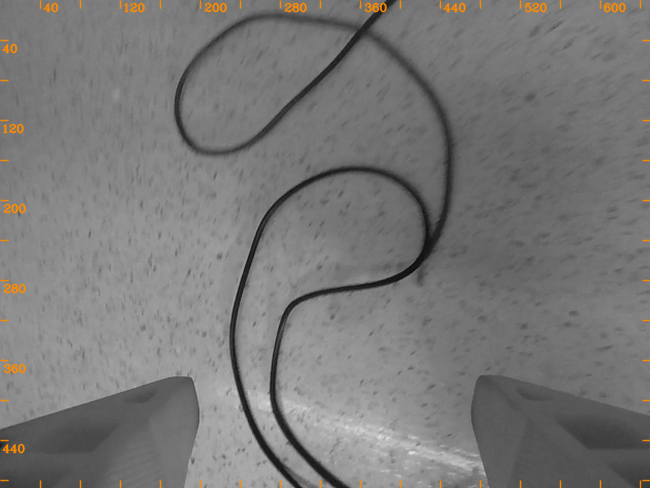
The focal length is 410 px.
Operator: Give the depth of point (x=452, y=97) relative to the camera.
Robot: 8 in
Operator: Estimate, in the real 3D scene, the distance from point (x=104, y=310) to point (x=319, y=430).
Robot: 6 in
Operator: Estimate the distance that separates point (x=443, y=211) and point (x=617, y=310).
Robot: 3 in
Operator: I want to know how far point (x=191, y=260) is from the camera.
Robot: 10 in
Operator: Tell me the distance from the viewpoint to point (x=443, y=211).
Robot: 8 in
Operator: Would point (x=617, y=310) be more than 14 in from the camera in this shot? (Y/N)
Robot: N
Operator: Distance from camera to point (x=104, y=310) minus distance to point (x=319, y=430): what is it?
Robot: 2 in
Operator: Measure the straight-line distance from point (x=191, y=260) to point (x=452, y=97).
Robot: 7 in
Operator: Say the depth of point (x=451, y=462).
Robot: 7 in
